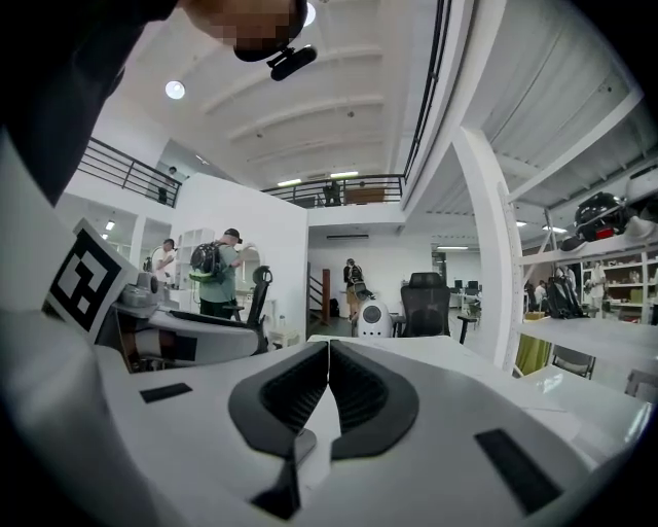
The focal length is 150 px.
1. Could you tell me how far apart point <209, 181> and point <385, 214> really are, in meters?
3.98 m
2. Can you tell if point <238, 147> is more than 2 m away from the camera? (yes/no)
yes
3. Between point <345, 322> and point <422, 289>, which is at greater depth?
point <345, 322>
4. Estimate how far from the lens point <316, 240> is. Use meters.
4.77 m
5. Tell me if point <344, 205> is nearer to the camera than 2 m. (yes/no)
no
